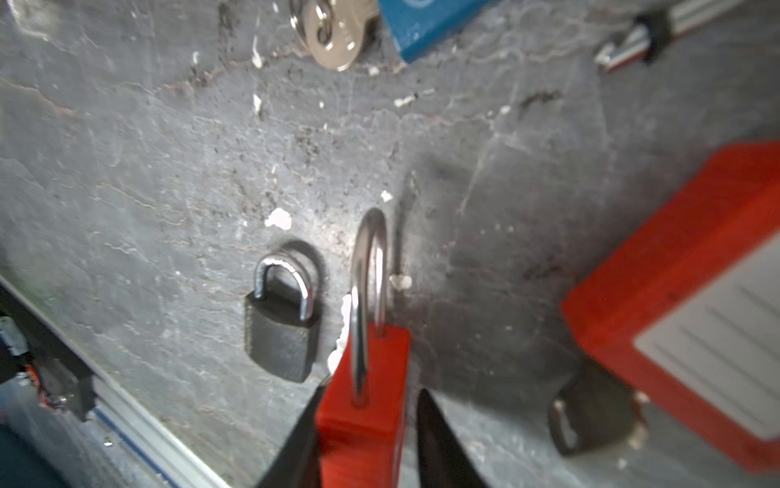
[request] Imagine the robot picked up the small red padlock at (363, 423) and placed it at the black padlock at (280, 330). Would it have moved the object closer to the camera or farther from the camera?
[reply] Farther.
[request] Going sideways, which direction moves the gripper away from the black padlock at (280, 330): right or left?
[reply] Right.
